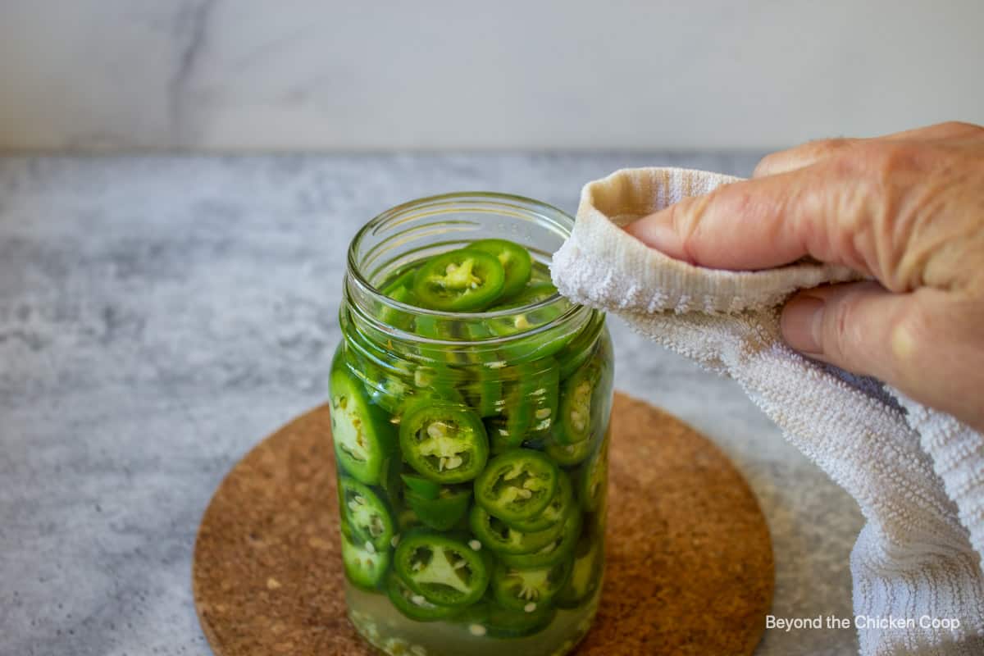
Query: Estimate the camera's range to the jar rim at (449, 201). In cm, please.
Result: 48.6 centimetres.
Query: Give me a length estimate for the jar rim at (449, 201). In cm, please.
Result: Best guess, 6.6 centimetres.
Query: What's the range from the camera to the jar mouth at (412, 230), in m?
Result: Close to 0.484 metres.
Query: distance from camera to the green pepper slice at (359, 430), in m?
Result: It's about 0.445 metres away.
